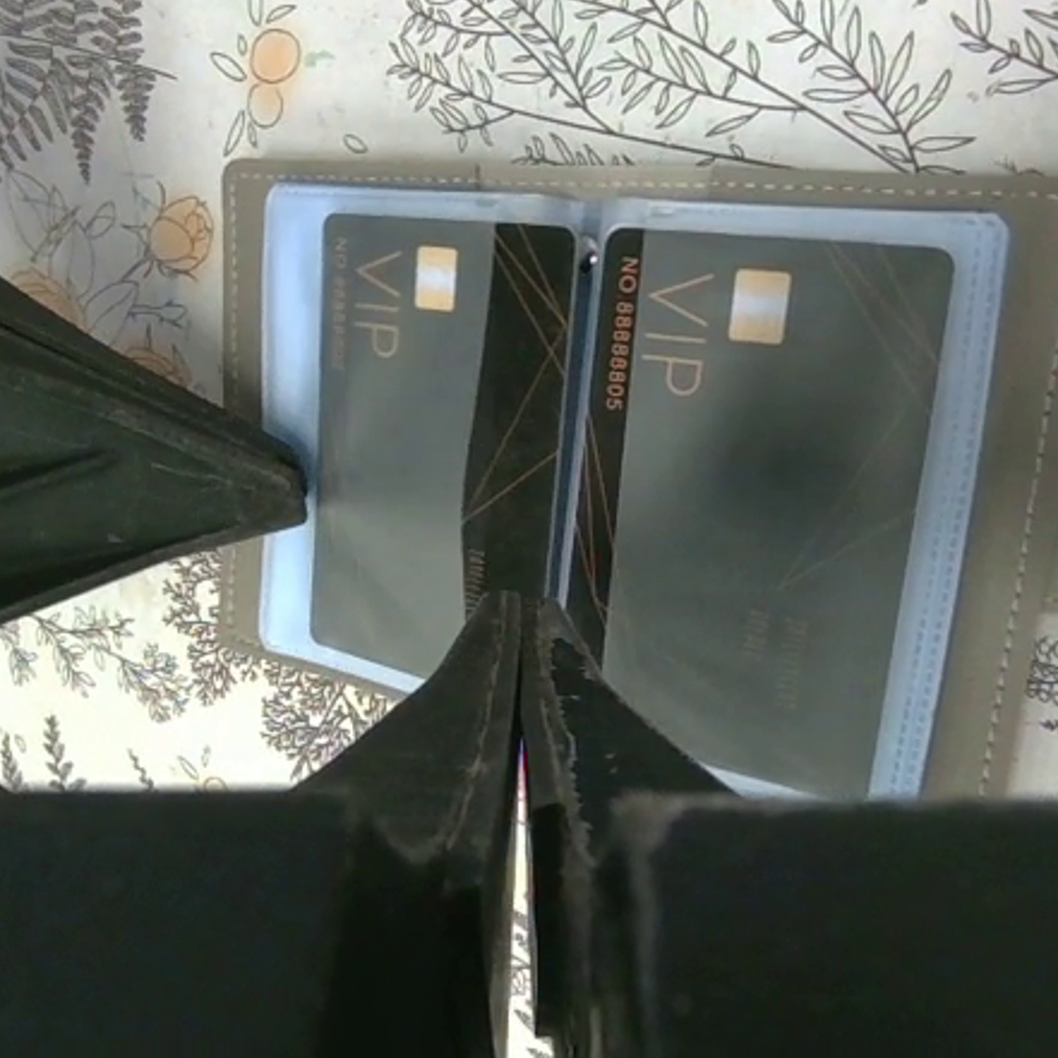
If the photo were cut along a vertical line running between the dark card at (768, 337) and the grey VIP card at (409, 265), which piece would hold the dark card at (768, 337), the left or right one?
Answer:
right
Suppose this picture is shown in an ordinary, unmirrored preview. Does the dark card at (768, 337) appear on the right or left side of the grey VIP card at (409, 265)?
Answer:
right
